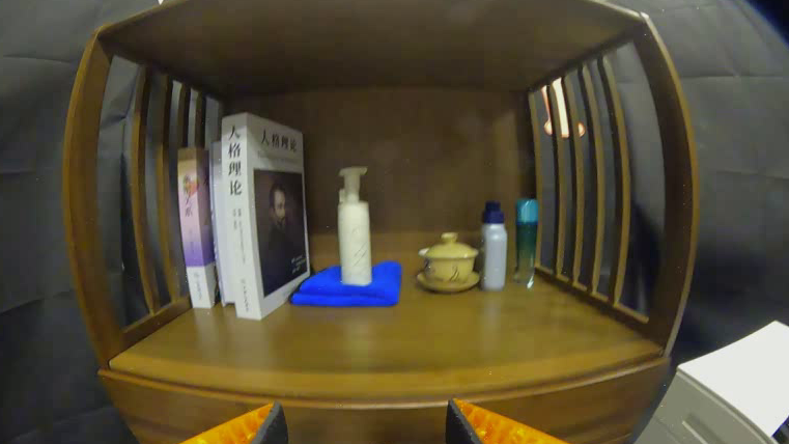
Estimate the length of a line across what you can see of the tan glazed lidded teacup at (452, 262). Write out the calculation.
Physical span ≈ 6.9 cm
Edge pixels: (423, 262), (474, 262)
Apparent span = 474 - 423 = 51 px
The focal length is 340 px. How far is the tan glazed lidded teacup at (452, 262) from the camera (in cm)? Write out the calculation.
Depth = focal length × physical span / apparent span = 340 × 6.9 / 51 = 46.0 cm
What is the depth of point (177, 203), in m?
0.402
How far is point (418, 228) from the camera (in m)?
0.562
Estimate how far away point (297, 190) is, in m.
0.473
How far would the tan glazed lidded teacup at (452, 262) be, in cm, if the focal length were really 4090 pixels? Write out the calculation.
Depth = focal length × physical span / apparent span = 4090 × 6.9 / 51 = 553.4 cm
